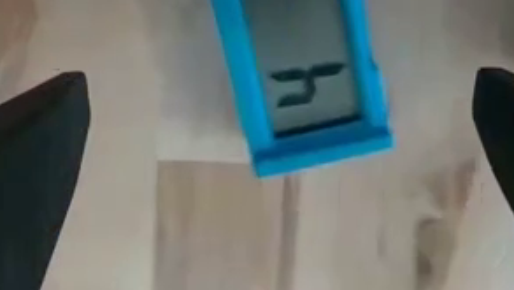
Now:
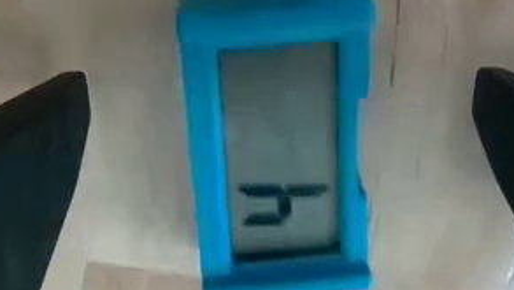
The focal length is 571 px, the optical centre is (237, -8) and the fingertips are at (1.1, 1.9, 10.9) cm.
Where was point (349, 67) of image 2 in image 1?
out of view
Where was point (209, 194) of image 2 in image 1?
[245, 83]
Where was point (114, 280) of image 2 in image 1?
[184, 173]
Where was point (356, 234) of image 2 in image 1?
[375, 103]
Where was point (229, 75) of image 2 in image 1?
out of view
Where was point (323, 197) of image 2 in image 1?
[342, 74]
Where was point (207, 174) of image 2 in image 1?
[241, 67]
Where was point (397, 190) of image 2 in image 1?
[410, 65]
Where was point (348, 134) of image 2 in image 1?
[354, 16]
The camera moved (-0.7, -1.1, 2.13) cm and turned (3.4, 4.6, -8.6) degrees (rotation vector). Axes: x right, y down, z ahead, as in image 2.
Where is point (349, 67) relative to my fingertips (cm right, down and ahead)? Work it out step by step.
Match in image 1: out of view, so can't triangulate
Depth ~ 10.5 cm
Right of the camera = (x - centre x) * depth / focal length = (349 - 237) * 10.5 / 571 = 2.1 cm
Down from the camera = (y - centre y) * depth / focal length = (67 - (-8)) * 10.5 / 571 = 1.4 cm
Offset = (right, down, depth) - fingertips = (2.1, 1.4, 10.5) - (1.1, 1.9, 10.9) = (1.0, -0.5, -0.4) cm
Is that point where the fingertips would close? yes
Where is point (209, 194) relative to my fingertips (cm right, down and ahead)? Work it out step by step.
Match in image 1: (245, 83)
Lens distortion: small
Without the rotation = (245, 83) rotated by (-3.4, -4.6, 8.6) degrees = (183, 115)
Shift in y = 115 - 194 = -79 px
Pixels from centre = 115 - (-8) = 123 px
Depth = (focal length * move down - pixels from centre * move ahead) / shift = (571 * (-1.1) - 123 * 2.13) / (-79) = (-628.1 - 261.99) / (-79) = -890.09 / (-79) = 11.3 cm
Right of the camera = (x - centre x) * depth / focal length = (209 - 237) * 11.3 / 571 = -0.6 cm
Down from the camera = (y - centre y) * depth / focal length = (194 - (-8)) * 11.3 / 571 = 4.0 cm
Offset = (right, down, depth) - fingertips = (-0.6, 4.0, 11.3) - (1.1, 1.9, 10.9) = (-1.7, 2.1, 0.4) cm
Is that point where the fingertips would close? no
